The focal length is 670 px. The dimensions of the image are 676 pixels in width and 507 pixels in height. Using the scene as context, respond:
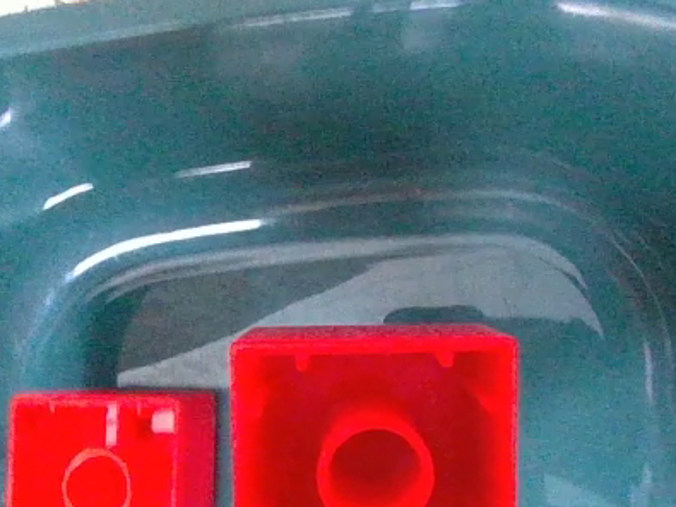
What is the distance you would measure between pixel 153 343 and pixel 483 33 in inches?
3.49

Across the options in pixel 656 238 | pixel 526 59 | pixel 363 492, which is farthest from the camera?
pixel 656 238

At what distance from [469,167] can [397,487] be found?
7.1cm

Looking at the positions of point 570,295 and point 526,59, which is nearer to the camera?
point 526,59

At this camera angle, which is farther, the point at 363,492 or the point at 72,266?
the point at 72,266

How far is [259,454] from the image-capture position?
73 mm

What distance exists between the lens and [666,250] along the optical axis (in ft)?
0.39

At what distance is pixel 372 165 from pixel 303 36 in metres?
0.04

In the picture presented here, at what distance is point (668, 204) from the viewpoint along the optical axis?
0.368 feet

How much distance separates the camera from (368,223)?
0.439 ft

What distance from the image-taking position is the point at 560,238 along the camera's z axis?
0.420ft

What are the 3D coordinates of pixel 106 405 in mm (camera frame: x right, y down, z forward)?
(-40, 26, 115)

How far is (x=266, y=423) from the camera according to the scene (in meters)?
0.07

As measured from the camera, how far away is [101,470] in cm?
11.3

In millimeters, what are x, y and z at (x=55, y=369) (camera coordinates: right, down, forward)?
(-57, 23, 136)

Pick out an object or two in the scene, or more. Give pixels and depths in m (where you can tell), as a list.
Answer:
- red plastic brick (373, 470): 0.073 m
- dark teal plastic bin (326, 93)

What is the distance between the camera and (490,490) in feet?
0.23

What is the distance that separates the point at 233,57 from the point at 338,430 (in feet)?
0.16
